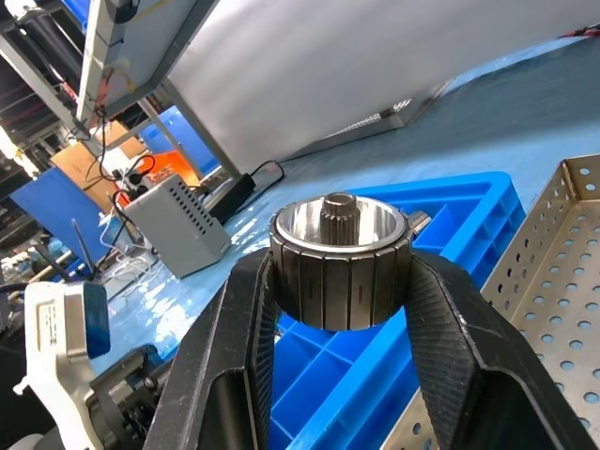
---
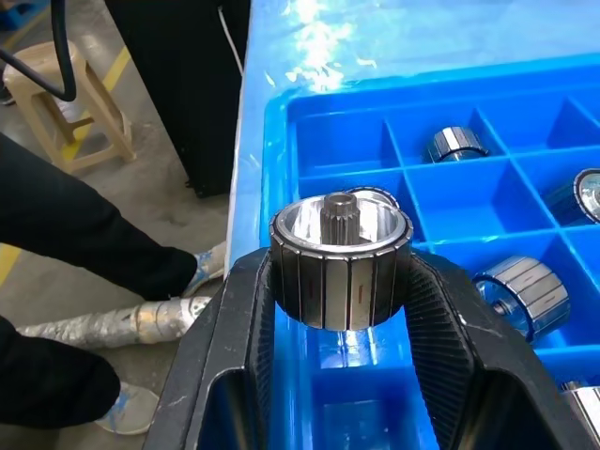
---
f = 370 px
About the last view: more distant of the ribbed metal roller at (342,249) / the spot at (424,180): the spot at (424,180)
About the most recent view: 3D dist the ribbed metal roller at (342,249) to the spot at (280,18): 0.452 metres
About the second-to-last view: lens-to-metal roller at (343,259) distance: 0.077 metres
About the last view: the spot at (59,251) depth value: 0.675 metres
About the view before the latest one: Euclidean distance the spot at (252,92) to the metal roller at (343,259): 0.992 metres
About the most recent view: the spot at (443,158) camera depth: 0.200 metres
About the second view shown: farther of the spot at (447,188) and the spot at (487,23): the spot at (487,23)
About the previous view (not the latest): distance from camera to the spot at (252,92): 0.991 metres
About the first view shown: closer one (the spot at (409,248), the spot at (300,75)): the spot at (409,248)
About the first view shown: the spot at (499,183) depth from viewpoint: 0.275 metres
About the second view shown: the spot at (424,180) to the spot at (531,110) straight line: 0.087 metres
